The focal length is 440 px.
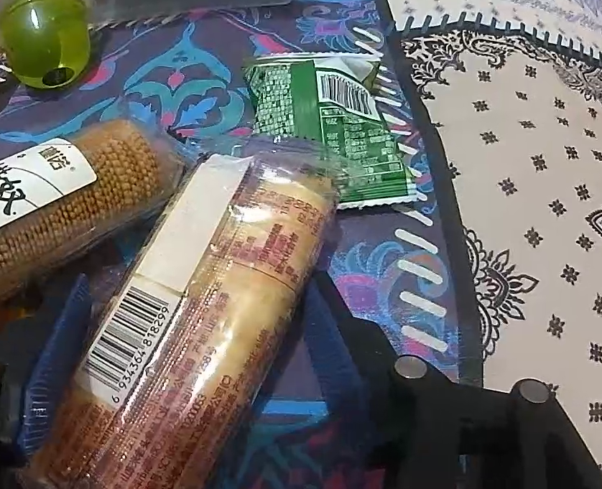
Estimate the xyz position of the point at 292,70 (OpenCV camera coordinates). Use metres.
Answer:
(-0.001, -0.061, 0.149)

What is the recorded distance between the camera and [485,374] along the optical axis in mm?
118

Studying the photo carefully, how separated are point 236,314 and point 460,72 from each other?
6.07 inches

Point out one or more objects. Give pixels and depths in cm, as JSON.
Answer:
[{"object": "roll", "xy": [182, 345], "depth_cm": 9.4}]

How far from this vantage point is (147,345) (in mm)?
93

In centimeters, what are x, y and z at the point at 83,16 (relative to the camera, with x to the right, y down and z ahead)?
(-10.2, -11.0, 17.5)

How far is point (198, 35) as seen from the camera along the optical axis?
195 mm

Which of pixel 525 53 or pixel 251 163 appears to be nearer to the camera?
pixel 251 163

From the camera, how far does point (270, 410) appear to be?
11.5cm

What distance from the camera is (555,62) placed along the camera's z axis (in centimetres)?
19.6

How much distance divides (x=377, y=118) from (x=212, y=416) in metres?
0.107

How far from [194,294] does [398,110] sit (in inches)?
4.64

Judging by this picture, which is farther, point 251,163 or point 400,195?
point 400,195

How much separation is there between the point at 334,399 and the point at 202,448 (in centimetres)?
3.1

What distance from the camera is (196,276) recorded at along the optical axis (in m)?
0.100

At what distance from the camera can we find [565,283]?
12.9 centimetres

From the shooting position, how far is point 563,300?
126 mm

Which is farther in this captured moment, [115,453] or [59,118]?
[59,118]
